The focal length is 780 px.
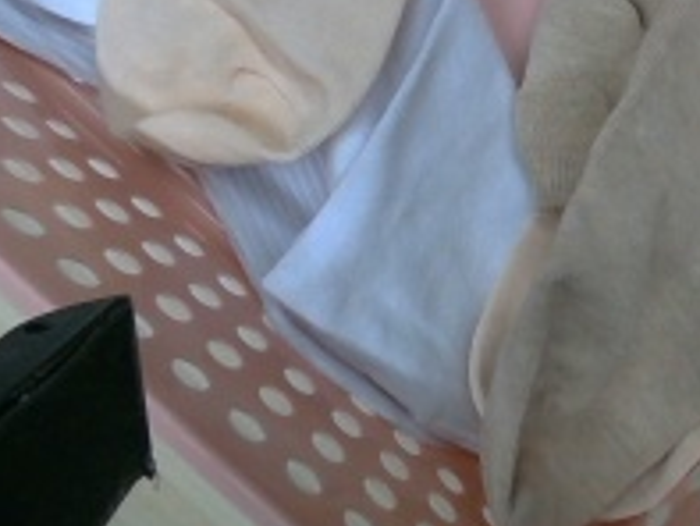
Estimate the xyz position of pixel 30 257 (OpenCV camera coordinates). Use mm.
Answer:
(-60, -1, 156)

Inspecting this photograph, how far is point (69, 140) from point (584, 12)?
0.442 feet

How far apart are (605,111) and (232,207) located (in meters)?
0.102

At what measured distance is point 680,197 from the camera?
16.5 centimetres

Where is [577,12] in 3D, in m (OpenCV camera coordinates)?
(0.057, -0.063, 0.188)

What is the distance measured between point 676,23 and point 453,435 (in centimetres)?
11.4

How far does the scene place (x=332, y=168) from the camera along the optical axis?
18.4 centimetres

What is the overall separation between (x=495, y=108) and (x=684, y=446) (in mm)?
98

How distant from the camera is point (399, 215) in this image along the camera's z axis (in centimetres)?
18.4

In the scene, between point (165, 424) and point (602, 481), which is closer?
point (165, 424)

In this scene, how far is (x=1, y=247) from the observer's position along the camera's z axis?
0.500 ft

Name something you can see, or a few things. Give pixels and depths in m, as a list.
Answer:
- tan sock (694,204): 0.169 m
- white sock (410,222): 0.187 m

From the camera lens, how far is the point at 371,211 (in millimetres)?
180

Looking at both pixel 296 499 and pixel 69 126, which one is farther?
pixel 69 126

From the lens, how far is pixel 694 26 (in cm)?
16.7

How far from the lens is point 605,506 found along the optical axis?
186 millimetres

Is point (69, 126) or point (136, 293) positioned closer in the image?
point (136, 293)

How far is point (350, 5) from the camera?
0.597ft
